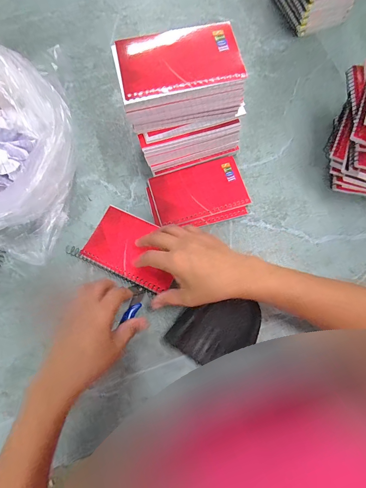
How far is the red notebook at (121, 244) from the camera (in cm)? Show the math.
Endpoints: (90, 237), (173, 280)
Real size: about 12.9 cm
Size in pixels = sqrt((173 - 90)^2 + (280 - 237)^2) = 93 px
Focal length: about 280 px
Distance = focal length * real size / size in pixels = 280 * 12.9 / 93 = 38.8 cm
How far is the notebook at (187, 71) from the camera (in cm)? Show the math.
Endpoints: (117, 76), (239, 49)
Real size: about 13.7 cm
Size in pixels = sqrt((239 - 117)^2 + (76 - 49)^2) = 125 px
Distance = focal length * real size / size in pixels = 280 * 13.7 / 125 = 30.7 cm
